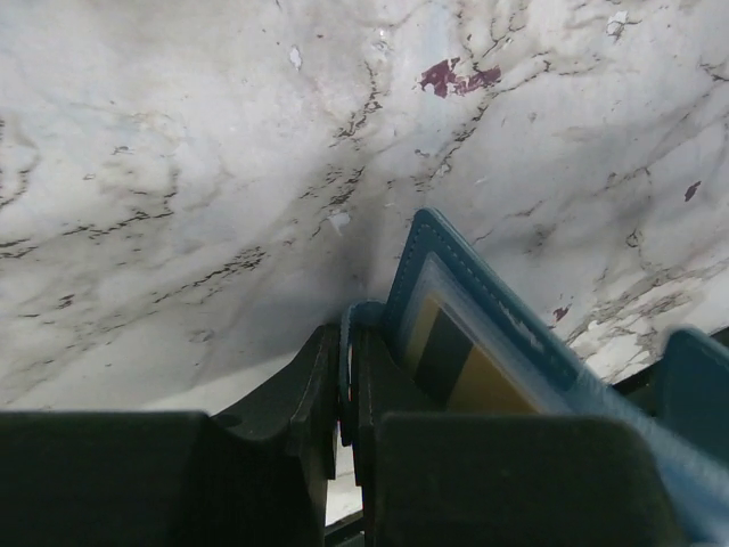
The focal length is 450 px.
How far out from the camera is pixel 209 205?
11.0 cm

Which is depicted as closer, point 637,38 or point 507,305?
point 507,305

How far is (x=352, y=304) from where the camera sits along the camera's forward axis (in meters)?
0.149

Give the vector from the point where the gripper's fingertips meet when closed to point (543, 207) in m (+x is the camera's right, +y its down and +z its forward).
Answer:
(0.071, -0.045, 0.014)

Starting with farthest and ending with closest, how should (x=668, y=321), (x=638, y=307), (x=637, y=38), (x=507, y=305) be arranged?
(x=668, y=321) → (x=638, y=307) → (x=637, y=38) → (x=507, y=305)

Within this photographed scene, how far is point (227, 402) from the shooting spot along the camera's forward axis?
0.493ft

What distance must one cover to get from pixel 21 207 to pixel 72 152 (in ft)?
0.054

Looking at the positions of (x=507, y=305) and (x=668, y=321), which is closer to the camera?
(x=507, y=305)

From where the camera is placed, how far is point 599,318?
23.0 cm

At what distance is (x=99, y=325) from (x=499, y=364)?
3.96 inches

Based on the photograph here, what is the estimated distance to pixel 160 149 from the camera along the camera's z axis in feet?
0.323

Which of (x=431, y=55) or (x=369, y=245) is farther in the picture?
(x=369, y=245)

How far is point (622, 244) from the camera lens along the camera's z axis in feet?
0.655

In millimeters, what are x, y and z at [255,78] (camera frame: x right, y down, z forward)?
(-25, -45, 98)

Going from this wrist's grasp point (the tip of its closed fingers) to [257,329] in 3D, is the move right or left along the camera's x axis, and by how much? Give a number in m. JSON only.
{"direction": "left", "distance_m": 0.027}

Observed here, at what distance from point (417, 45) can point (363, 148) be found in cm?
2.8

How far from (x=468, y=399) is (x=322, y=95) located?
8.1cm

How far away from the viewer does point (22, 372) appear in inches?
4.46

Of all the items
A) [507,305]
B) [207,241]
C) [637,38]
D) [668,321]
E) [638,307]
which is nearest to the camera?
[507,305]

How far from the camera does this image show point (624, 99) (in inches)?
5.91

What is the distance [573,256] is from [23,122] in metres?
0.186

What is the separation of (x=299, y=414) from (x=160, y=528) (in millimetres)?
45

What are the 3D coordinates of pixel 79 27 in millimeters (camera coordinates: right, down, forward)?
(-53, -46, 81)

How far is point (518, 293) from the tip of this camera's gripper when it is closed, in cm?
8.0

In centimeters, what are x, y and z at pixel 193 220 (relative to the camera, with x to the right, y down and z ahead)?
(-4.3, -1.5, 11.0)

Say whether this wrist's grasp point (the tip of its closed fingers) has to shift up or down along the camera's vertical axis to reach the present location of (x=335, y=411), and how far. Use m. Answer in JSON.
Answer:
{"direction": "down", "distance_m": 0.019}

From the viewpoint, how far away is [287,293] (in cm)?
13.5
